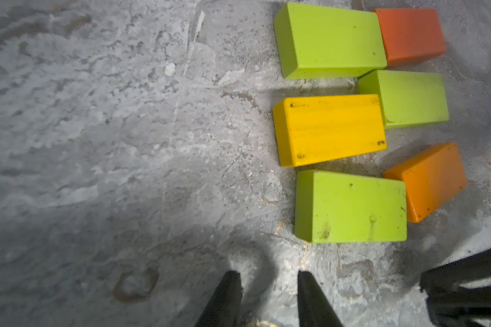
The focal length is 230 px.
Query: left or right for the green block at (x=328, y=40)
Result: right
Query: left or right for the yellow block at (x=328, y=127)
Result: right
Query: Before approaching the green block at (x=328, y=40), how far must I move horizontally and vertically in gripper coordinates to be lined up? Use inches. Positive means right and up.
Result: [1.1, 3.3]
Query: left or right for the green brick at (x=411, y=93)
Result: right
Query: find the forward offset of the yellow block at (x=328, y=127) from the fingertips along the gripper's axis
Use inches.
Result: 1.5
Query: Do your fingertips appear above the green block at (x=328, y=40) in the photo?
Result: no
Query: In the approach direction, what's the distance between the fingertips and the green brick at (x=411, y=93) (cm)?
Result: 6.9
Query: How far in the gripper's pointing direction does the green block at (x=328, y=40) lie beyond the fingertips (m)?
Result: 0.060
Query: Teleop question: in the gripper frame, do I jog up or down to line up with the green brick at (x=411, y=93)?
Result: up
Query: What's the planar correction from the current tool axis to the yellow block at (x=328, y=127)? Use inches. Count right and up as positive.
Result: [1.1, 2.0]
